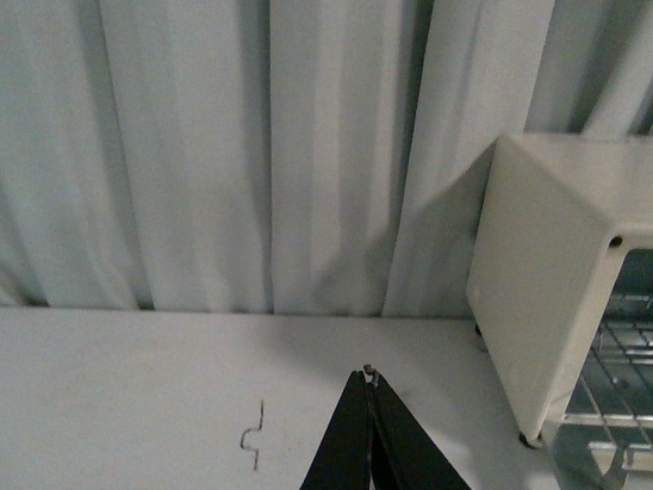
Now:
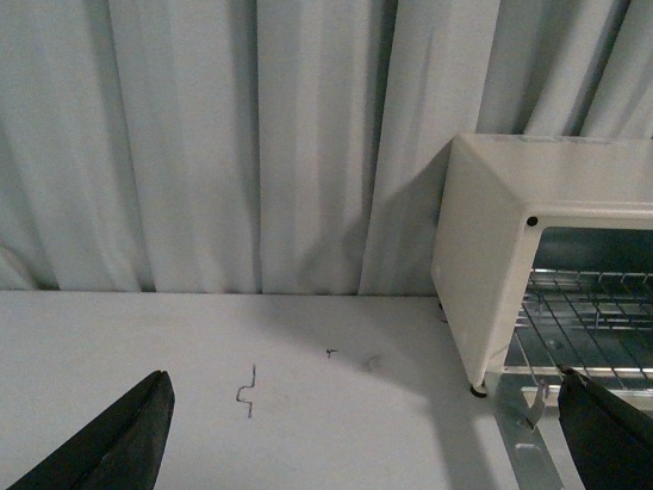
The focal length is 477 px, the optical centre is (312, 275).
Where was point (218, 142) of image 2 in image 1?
[224, 143]
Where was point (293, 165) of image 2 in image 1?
[310, 169]
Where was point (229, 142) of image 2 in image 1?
[236, 143]
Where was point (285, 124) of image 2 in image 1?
[301, 122]
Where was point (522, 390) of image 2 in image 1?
[590, 446]
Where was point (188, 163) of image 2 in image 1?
[190, 168]
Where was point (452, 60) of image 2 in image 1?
[500, 45]
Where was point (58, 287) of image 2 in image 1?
[47, 304]
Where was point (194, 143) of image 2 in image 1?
[196, 144]
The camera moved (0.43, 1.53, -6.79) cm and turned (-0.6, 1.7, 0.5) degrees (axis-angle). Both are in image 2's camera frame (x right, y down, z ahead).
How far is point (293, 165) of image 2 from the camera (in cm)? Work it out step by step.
Same point in image 1: (310, 169)
Lens distortion: small
With the camera's turn undone = (310, 169) rotated by (0.6, -1.7, -0.5) degrees = (295, 164)
Shift in x = 295 - 293 = 2 px, too small to triangulate
Estimated depth ≈ 48.9 cm
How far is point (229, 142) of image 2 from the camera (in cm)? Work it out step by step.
Same point in image 1: (236, 143)
Lens distortion: small
With the camera's turn undone = (236, 143) rotated by (0.6, -1.7, -0.5) degrees = (220, 138)
Shift in x = 220 - 229 = -9 px, too small to triangulate
Estimated depth ≈ 48.1 cm
